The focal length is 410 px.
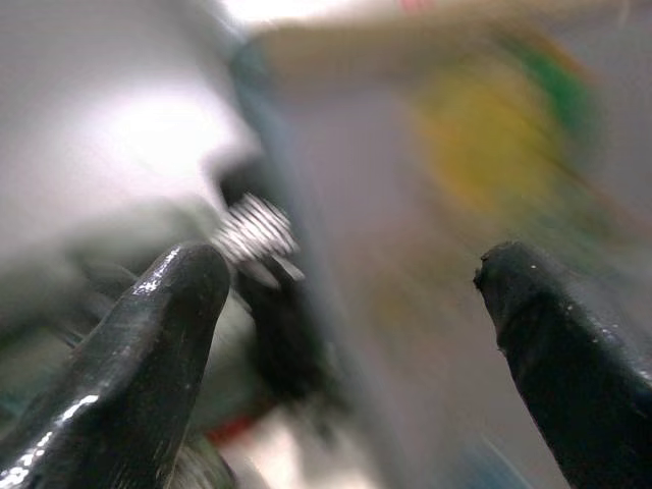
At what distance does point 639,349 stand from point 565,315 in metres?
0.013

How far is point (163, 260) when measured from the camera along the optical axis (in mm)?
82

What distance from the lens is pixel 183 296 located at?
0.077m

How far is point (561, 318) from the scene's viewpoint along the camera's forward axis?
72mm

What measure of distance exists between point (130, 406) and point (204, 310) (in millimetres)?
30

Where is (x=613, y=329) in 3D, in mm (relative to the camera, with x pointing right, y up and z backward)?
(45, -14, -63)

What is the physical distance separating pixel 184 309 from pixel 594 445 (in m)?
0.072

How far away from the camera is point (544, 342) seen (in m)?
0.075

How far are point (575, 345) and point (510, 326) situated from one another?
16mm

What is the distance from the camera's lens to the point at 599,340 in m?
0.064

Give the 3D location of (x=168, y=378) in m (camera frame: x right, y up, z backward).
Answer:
(-0.027, -0.023, -0.070)

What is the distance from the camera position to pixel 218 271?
0.314 feet

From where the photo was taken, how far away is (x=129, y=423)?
2.32 inches

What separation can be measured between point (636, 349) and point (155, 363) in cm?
7.3

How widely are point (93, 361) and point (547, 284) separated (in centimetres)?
7.8

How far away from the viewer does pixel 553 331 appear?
73 mm

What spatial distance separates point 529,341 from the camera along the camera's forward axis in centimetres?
8.0

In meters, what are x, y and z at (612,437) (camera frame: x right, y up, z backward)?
(0.043, -0.029, -0.061)
